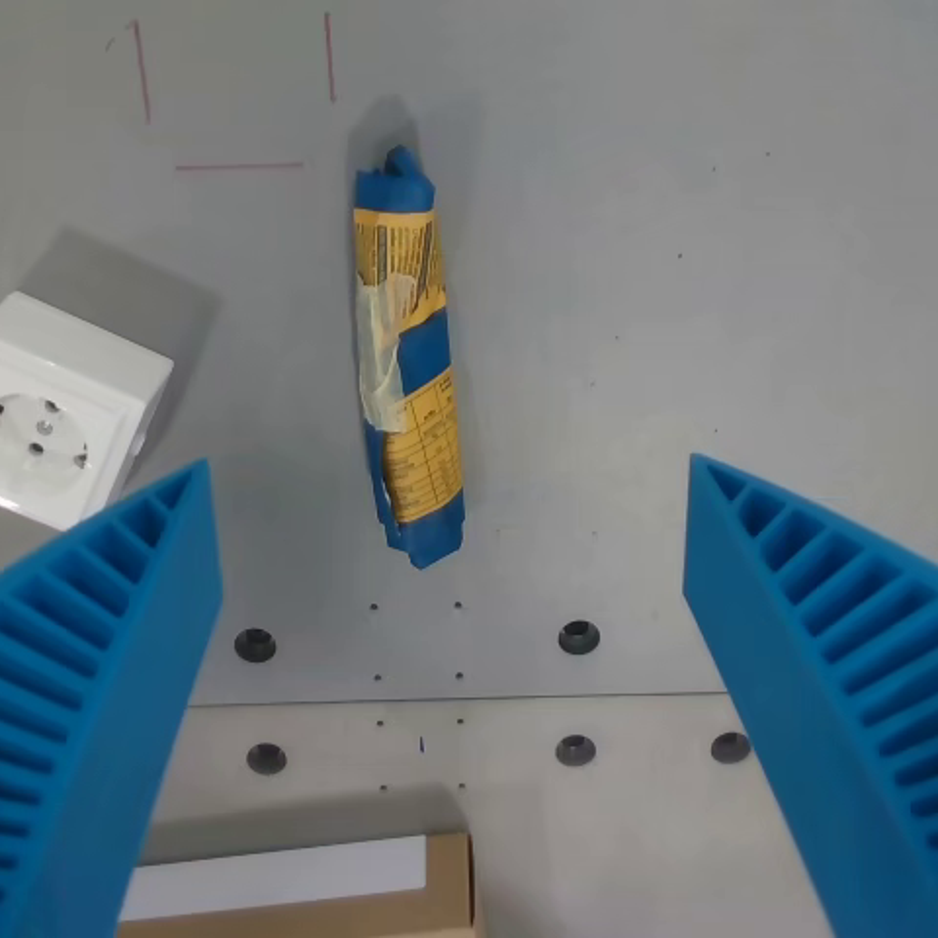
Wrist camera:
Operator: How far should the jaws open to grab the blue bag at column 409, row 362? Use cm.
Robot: About 3.6cm across.
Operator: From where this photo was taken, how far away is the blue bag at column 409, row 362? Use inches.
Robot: 16.9in from the camera.
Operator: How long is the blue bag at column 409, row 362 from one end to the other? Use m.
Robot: Looks like 0.155m.
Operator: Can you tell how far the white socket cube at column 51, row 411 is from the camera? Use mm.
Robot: Looks like 430mm.
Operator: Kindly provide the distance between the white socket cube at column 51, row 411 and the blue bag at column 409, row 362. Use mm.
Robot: 131mm
